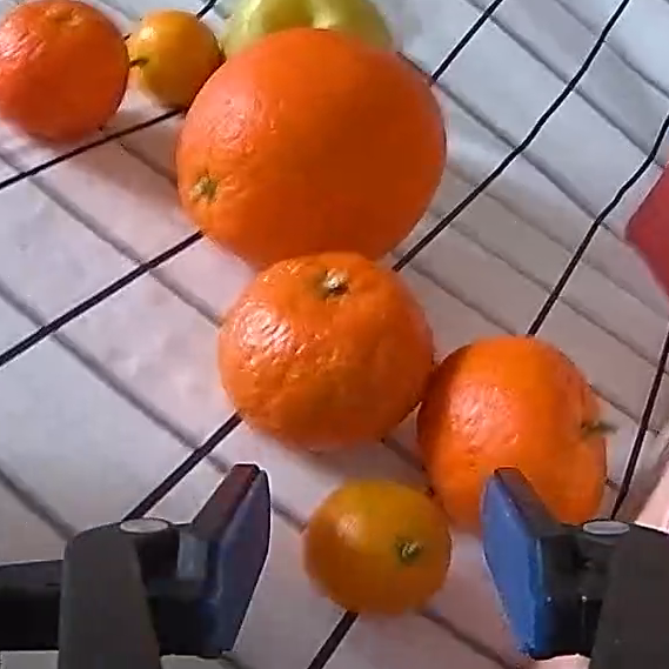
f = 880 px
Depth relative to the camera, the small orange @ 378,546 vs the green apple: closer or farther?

Closer.

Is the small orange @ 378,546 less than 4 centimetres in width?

Yes.

